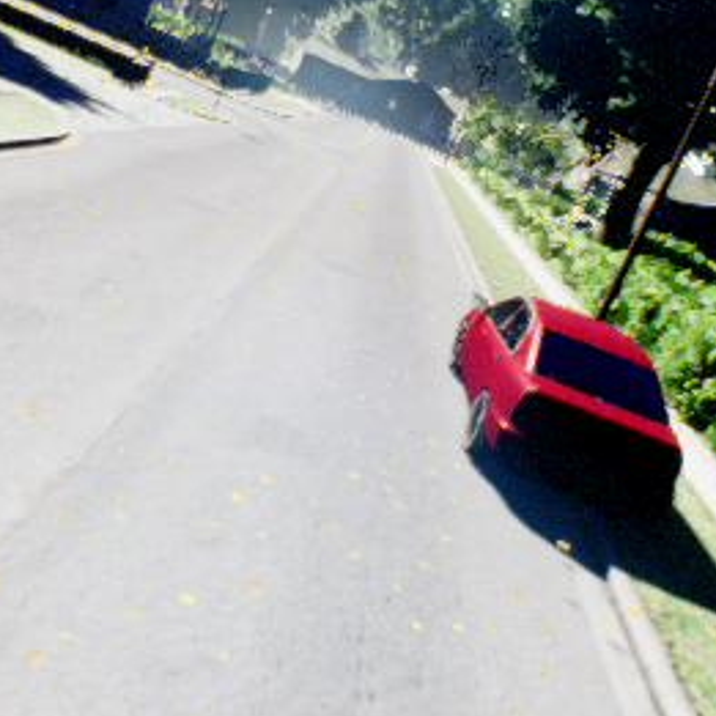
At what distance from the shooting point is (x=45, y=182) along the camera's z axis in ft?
40.6

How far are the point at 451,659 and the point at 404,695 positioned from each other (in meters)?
0.64

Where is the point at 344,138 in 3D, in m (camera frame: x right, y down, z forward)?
(-0.85, -12.98, 49.74)

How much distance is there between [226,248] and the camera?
13.4 metres

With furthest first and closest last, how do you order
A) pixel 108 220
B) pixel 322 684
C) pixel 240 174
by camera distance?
1. pixel 240 174
2. pixel 108 220
3. pixel 322 684

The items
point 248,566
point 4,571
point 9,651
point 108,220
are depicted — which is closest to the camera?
point 9,651

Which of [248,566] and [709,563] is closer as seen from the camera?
[248,566]

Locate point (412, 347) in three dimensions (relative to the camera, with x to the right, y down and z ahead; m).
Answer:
(0.76, -0.25, 12.78)

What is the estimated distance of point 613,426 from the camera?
8635 mm

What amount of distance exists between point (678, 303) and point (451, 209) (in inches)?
681

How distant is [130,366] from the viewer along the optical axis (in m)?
7.88

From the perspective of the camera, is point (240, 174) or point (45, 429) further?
point (240, 174)

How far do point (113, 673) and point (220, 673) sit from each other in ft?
1.96

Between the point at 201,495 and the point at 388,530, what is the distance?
5.28 feet

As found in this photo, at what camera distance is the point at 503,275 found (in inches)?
905

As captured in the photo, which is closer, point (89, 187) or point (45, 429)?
point (45, 429)

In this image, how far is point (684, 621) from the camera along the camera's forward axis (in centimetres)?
793

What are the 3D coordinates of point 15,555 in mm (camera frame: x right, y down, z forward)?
(-1887, 1036, 4975)

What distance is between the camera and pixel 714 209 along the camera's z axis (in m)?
56.1

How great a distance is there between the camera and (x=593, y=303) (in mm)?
22599

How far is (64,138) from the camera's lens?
51.6 feet

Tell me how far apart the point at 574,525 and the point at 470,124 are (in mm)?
70532

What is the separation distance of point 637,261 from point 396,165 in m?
25.2
